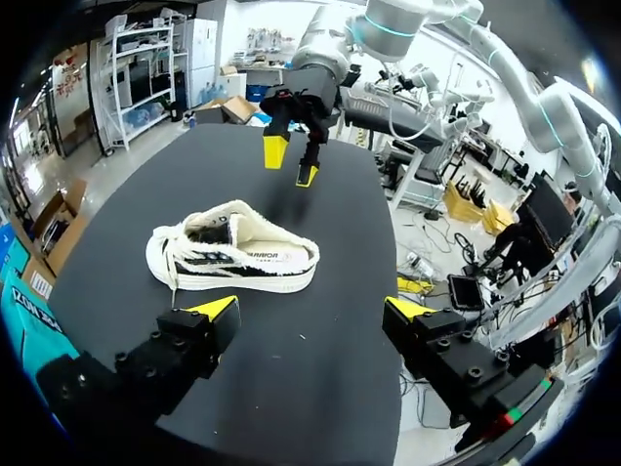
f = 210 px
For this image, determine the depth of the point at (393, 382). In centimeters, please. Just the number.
21.2
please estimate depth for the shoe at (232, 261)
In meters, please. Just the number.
0.220
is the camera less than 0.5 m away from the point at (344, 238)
Yes.
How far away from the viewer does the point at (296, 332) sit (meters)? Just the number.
0.249
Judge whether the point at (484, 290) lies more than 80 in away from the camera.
No.
